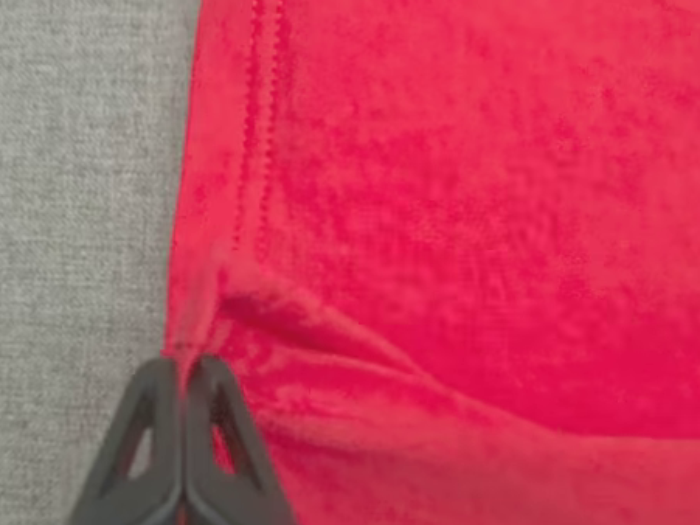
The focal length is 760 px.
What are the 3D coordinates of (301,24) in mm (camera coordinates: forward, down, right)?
(164, -49, -10)

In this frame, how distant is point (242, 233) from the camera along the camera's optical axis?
14.6cm

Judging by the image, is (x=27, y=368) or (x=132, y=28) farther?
(x=132, y=28)

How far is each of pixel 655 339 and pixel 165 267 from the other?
93 mm

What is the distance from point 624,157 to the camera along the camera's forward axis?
0.168 metres

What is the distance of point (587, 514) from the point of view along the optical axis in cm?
14.0

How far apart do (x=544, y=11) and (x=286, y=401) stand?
9.9 cm

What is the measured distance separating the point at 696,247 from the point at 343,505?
0.085 metres

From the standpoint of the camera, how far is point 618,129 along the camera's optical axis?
0.170 m

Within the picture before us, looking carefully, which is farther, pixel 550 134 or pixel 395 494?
pixel 550 134

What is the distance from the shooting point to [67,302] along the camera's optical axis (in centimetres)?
13.8

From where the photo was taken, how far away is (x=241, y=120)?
15.2 cm

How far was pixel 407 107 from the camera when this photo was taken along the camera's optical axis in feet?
0.534

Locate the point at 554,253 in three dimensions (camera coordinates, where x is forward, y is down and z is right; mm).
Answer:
(159, -1, 38)

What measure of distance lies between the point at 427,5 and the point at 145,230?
0.249ft

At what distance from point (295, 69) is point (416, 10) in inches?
1.12

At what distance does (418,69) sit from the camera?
166mm

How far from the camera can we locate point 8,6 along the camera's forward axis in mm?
154

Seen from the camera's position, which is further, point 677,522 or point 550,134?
point 550,134

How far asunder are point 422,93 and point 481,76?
1.3 cm

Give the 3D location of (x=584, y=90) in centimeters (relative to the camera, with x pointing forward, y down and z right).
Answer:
(17.1, -3.4, 4.5)
